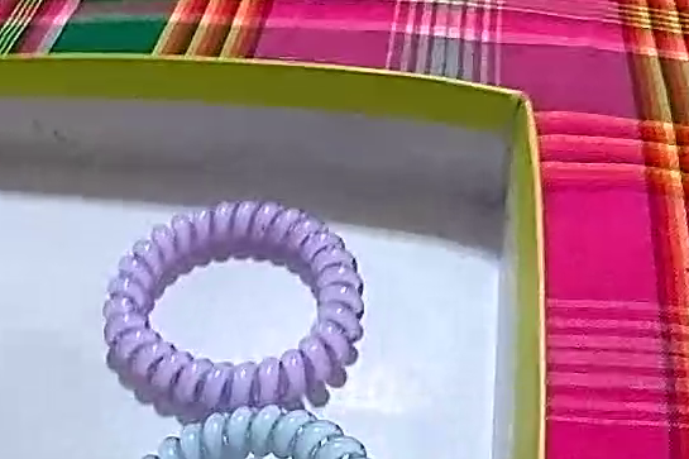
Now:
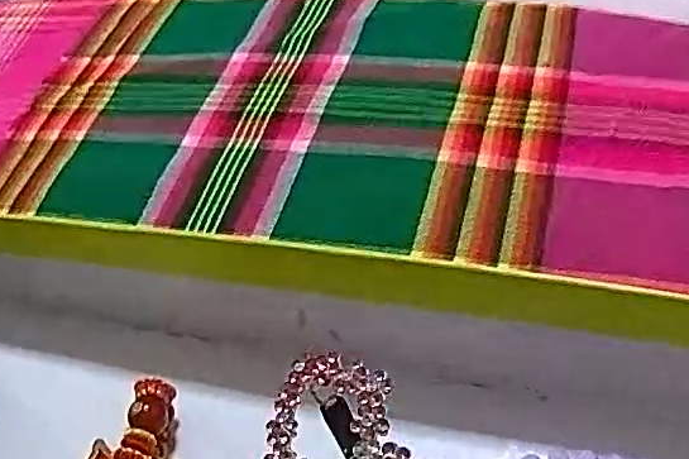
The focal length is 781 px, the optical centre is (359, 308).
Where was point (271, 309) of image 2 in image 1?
[13, 115]
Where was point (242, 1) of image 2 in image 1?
out of view
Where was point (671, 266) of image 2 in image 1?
hidden
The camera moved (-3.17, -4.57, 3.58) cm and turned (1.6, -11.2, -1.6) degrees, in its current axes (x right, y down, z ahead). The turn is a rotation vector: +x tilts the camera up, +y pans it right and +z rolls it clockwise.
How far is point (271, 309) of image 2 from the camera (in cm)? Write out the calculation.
Match in image 1: (13, 115)
Lens distortion: too large to triangulate
Estimated depth ≈ 15.9 cm
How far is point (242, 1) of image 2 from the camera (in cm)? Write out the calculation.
Match in image 1: out of view, so can't triangulate
Estimated depth ≈ 26.3 cm
